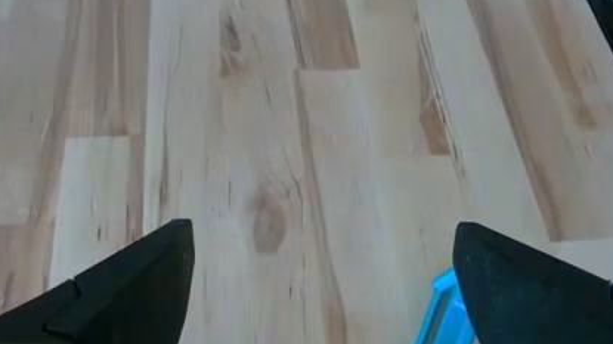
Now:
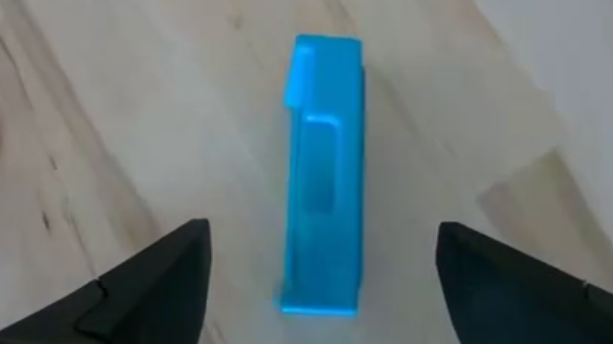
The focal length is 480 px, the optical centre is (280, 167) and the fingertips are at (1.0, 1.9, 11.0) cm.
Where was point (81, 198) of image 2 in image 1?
[311, 284]
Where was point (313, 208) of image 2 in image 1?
out of view
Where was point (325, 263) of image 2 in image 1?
out of view
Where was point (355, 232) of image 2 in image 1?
out of view
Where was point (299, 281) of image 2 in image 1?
out of view
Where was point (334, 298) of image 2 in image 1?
out of view
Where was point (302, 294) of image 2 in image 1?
out of view
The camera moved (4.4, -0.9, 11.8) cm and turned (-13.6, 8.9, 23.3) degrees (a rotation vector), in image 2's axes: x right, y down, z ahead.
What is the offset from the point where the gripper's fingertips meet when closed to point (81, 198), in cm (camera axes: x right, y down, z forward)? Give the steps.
Same point in image 1: (311, 284)
Lens distortion: small
Corrected for the turn = (311, 284) rotated by (13.6, -8.9, -23.3) degrees = (258, 164)
Parallax in x = 258 - 81 = 177 px
Pixels from centre = 258 - 280 = -22 px
Depth = (focal length * move right - pixels from centre * move ahead) / parallax = (480 * 4.4 - (-22) * 11.8) / 177 = (2112 - (-259.6)) / 177 = 2371.6 / 177 = 13.4 cm
Right of the camera = (x - centre x) * depth / focal length = (81 - 280) * 13.4 / 480 = -5.6 cm
Down from the camera = (y - centre y) * depth / focal length = (198 - 167) * 13.4 / 480 = 0.9 cm
From the fingertips = (right, down, depth) - fingertips = (-5.6, 0.9, 13.4) - (1.0, 1.9, 11.0) = (-6.6, -1.0, 2.4) cm
Between the fingers? no
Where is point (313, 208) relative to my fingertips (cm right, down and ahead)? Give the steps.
Same point in image 1: out of view, so can't triangulate
Depth ≈ 10.1 cm
Right of the camera = (x - centre x) * depth / focal length = (313 - 280) * 10.1 / 480 = 0.7 cm
Down from the camera = (y - centre y) * depth / focal length = (208 - 167) * 10.1 / 480 = 0.9 cm
From the fingertips = (right, down, depth) - fingertips = (0.7, 0.9, 10.1) - (1.0, 1.9, 11.0) = (-0.3, -1.0, -0.9) cm
Between the fingers? maybe
